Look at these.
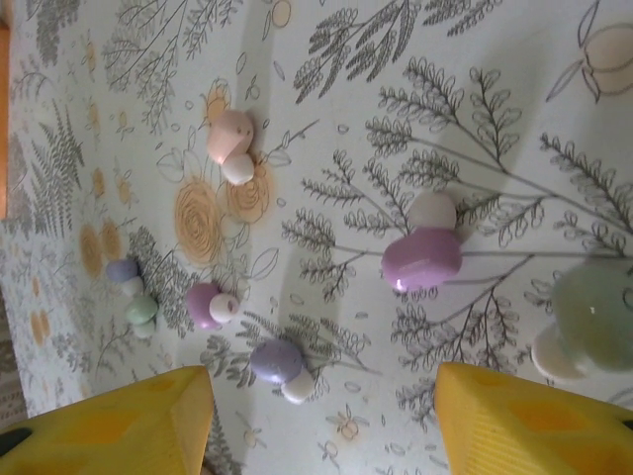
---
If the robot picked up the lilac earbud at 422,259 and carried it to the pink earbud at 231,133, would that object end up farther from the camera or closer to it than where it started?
farther
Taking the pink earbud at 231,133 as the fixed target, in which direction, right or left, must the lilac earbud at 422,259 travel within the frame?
left
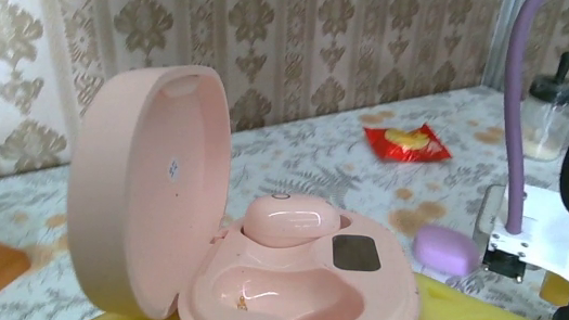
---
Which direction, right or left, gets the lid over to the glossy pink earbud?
right
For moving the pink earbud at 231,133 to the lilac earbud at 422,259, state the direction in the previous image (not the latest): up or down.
down
